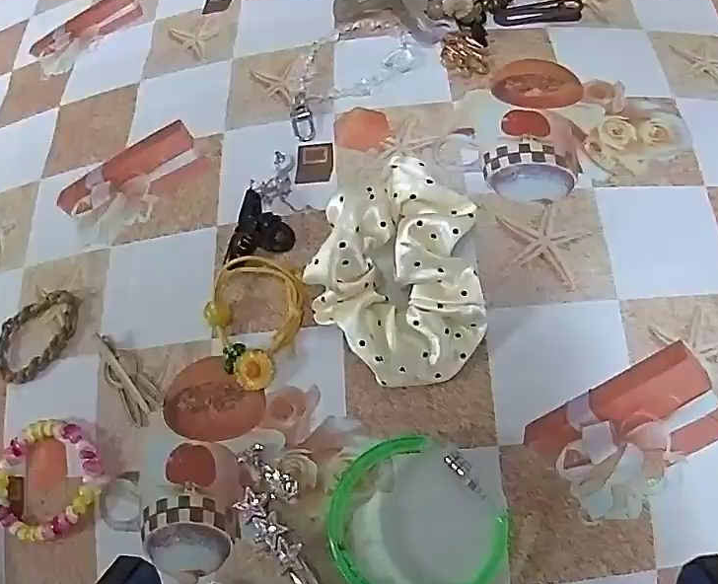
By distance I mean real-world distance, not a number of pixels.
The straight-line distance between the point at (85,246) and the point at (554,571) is 12 inches.
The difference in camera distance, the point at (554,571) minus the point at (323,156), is -4 inches.
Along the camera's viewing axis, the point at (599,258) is 11 inches out.
